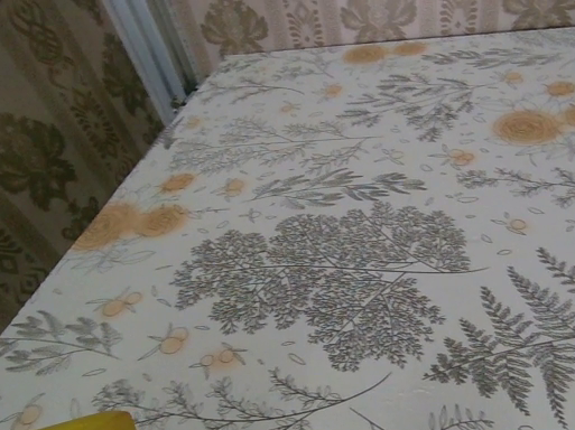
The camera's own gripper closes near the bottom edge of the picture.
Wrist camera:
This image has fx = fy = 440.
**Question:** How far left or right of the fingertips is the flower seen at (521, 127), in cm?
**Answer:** About 11.3 cm to the right, I think.

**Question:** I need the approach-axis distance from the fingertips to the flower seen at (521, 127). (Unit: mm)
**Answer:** The flower seen at (521, 127): 226 mm.

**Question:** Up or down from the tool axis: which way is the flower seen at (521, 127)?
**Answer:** The gripper should go up.

